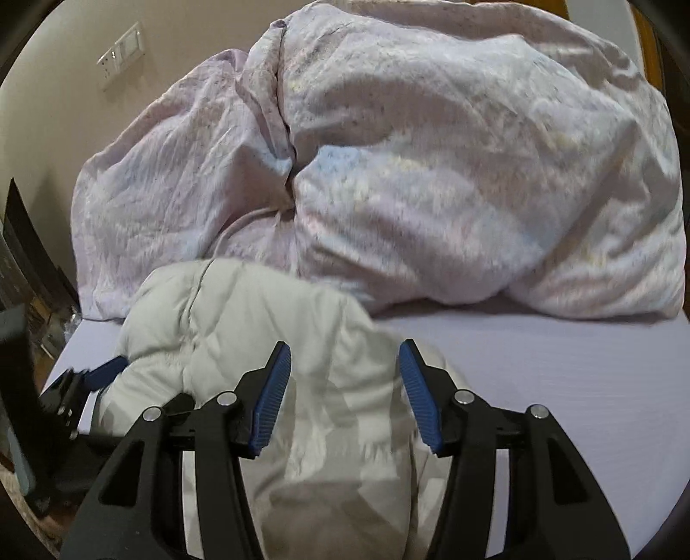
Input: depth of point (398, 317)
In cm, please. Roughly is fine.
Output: Looks like 27 centimeters.
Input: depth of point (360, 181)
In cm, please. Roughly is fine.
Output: Looks like 22 centimeters.
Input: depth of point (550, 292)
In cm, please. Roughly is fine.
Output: Looks like 21 centimeters.
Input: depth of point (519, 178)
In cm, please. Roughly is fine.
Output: Looks like 17 centimeters.
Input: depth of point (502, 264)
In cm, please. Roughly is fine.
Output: Looks like 20 centimeters.
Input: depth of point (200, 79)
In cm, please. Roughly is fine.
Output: Looks like 22 centimeters.
